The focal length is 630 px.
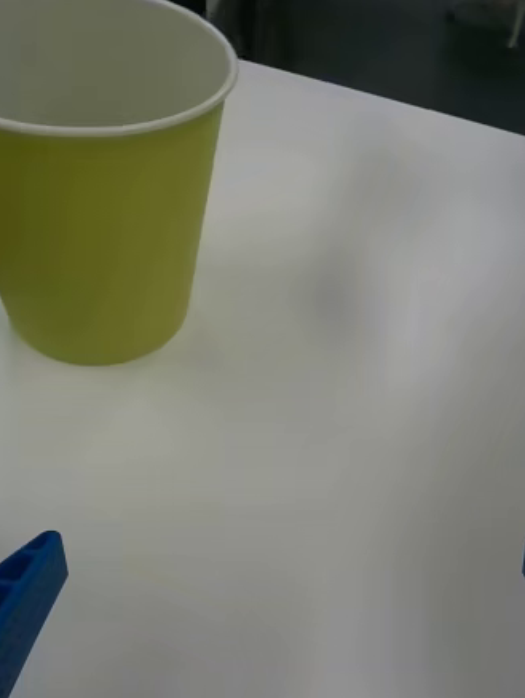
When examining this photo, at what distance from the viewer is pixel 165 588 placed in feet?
1.365

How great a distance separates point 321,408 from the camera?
1.741ft

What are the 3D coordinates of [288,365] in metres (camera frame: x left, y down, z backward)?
(-0.023, 0.015, -0.560)

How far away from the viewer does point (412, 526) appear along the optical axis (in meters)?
0.466

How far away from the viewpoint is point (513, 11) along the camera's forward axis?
3086 millimetres

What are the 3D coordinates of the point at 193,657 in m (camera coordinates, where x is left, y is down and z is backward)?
(0.043, 0.194, -0.388)

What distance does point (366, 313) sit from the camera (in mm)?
616

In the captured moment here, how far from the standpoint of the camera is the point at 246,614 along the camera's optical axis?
410 millimetres

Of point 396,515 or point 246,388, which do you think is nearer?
point 396,515

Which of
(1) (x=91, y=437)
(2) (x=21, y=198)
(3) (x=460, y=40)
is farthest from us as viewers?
(3) (x=460, y=40)

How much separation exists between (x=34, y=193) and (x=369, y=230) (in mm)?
412

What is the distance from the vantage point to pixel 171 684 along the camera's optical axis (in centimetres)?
37.7

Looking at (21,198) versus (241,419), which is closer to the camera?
(21,198)

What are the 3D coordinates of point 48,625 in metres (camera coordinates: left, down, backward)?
(0.134, 0.174, -0.393)

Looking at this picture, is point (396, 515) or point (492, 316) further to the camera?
point (492, 316)

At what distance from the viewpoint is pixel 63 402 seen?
50.7cm

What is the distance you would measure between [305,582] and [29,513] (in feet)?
0.649

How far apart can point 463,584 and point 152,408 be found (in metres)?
0.273

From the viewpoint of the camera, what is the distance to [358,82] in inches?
102.19

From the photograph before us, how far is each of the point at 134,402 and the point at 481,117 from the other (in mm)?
2432

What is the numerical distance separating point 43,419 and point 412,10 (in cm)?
332.5

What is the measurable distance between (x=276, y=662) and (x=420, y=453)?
0.205 metres

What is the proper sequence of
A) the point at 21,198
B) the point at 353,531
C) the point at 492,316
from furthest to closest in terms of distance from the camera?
the point at 492,316, the point at 353,531, the point at 21,198
